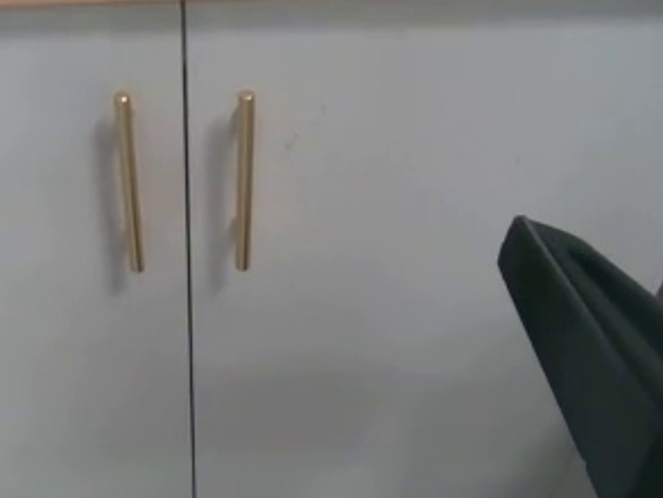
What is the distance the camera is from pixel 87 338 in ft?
1.91

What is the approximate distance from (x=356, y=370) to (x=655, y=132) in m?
0.29

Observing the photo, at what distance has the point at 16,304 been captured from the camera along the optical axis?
543mm

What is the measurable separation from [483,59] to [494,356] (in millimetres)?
295

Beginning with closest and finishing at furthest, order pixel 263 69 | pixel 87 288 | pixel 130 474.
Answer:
1. pixel 263 69
2. pixel 87 288
3. pixel 130 474

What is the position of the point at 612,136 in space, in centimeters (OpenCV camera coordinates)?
(18.9, -7.7, 55.8)

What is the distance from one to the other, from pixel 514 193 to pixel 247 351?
0.25m

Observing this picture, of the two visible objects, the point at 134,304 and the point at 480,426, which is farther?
the point at 480,426

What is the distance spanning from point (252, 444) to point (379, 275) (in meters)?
0.23

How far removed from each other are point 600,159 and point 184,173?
297 mm

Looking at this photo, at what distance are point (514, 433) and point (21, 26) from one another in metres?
0.60

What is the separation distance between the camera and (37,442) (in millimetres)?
654

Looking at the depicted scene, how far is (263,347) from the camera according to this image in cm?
62.8

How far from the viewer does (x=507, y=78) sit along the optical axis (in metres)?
0.51

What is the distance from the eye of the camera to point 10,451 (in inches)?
25.85

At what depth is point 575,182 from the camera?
578 millimetres

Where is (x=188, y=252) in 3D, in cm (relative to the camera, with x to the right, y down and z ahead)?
(-10.9, 0.3, 54.7)

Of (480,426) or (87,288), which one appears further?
(480,426)

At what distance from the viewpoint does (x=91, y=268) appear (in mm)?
536

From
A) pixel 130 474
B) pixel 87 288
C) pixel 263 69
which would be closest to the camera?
pixel 263 69

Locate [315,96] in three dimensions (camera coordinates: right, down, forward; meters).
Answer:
(-0.013, -0.099, 0.485)

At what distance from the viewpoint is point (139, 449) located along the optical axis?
68.8cm
